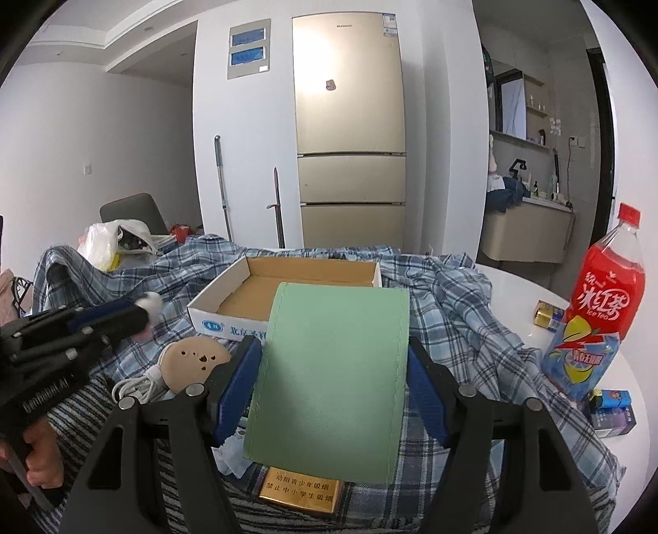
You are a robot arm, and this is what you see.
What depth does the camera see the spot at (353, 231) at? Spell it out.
One hundred twenty-five centimetres
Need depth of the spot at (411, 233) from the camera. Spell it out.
One hundred seventy-six centimetres
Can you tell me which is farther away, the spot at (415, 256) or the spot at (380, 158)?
The spot at (380, 158)
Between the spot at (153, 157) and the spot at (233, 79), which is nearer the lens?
The spot at (233, 79)
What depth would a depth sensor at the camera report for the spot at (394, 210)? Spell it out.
One hundred eighteen centimetres
